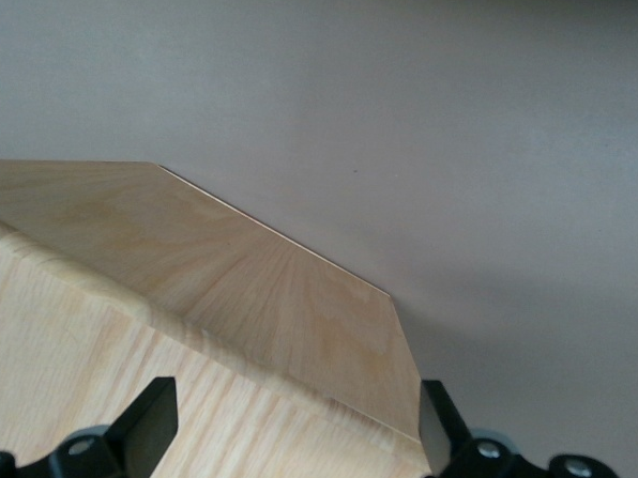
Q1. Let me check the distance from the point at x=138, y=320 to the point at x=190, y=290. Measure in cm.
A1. roughly 3.5 cm

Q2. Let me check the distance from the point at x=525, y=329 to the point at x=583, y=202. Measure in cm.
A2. roughly 14.9 cm

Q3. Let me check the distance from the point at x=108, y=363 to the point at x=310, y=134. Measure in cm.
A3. roughly 30.3 cm

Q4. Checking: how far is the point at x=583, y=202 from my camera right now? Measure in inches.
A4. roughly 17.2 in

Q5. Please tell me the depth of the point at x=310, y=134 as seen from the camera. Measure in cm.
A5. roughly 44.7 cm

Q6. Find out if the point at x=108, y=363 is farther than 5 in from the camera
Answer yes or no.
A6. yes

